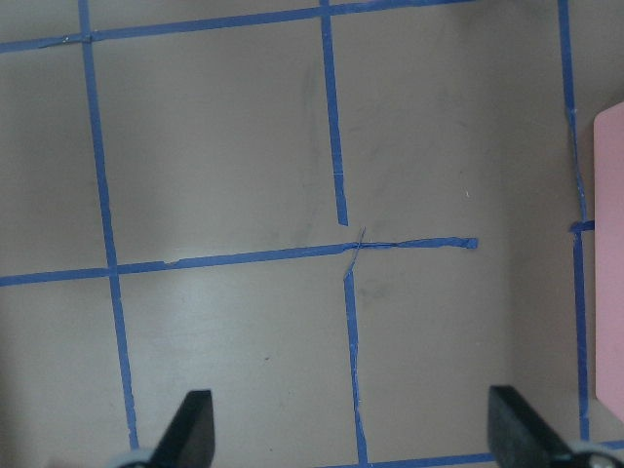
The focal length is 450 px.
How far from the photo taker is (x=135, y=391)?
0.481m

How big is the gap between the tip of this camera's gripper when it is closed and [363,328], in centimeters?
31.6

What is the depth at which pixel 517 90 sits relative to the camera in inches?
17.72

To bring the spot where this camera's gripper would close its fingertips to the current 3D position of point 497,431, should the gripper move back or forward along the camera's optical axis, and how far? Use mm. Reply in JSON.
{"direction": "back", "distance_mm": 22}

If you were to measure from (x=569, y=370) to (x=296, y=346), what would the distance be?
28.7 cm

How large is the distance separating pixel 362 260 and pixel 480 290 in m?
0.125

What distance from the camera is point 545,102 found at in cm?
45.1

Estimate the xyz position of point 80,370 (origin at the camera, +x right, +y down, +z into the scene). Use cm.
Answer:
(-24.8, 14.3, 48.1)

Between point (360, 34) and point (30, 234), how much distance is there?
39.5 centimetres

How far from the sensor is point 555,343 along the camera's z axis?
1.544ft

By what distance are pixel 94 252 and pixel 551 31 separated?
513mm

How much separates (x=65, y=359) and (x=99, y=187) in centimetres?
18.7

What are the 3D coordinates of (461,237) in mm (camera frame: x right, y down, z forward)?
(152, 2, 463)

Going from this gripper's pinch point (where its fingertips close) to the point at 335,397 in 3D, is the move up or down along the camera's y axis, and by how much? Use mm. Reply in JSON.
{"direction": "down", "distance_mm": 113}

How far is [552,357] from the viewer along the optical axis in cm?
47.2

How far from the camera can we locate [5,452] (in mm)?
490

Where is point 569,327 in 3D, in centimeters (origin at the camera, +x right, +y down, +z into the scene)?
(26.6, 9.5, 46.9)

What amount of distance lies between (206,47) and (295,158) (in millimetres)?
142

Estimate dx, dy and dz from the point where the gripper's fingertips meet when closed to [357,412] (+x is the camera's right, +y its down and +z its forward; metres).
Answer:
(0.034, 0.130, 0.319)

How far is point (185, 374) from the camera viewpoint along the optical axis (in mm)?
479

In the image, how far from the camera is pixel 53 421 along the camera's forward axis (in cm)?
48.6

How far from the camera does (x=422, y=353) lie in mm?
473
